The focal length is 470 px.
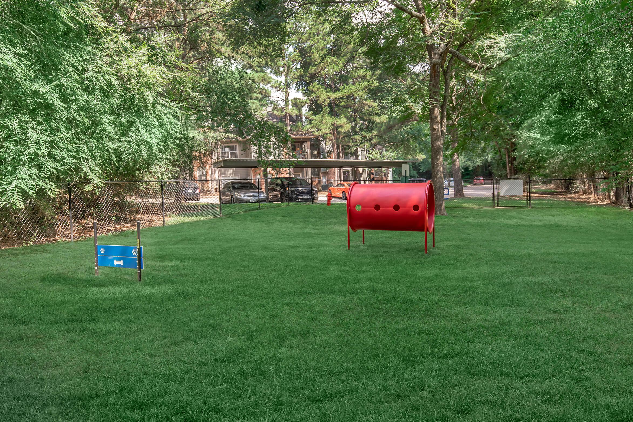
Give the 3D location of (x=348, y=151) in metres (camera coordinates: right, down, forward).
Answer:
(3.55, -6.54, 51.93)

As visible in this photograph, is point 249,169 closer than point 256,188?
No

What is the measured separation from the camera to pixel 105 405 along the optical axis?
3.40m

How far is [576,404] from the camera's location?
3.29 metres

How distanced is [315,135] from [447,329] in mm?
42709

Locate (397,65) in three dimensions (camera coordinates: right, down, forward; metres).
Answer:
(3.57, -6.41, 20.79)

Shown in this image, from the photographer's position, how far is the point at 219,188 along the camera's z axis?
19.4 m

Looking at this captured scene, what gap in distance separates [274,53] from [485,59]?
9.00 metres

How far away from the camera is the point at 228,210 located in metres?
22.9

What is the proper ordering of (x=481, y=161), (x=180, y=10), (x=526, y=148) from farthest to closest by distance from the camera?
(x=481, y=161) > (x=526, y=148) > (x=180, y=10)

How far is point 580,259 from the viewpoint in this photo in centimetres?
900

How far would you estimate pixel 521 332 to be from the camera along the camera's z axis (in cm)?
482

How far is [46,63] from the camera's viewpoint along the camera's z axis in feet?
34.3

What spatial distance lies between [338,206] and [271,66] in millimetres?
20475

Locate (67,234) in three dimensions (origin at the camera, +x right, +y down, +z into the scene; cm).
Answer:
(-718, 69, 1359)

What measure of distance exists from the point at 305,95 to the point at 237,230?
33.1 m

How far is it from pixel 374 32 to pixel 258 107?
19907mm

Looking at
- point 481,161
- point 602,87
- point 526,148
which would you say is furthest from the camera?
point 481,161

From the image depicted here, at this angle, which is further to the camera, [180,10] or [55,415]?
[180,10]

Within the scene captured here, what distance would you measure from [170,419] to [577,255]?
28.8 feet

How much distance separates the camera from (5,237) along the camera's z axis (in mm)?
12061

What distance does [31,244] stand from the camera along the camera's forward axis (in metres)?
12.1

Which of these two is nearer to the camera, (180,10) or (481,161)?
(180,10)
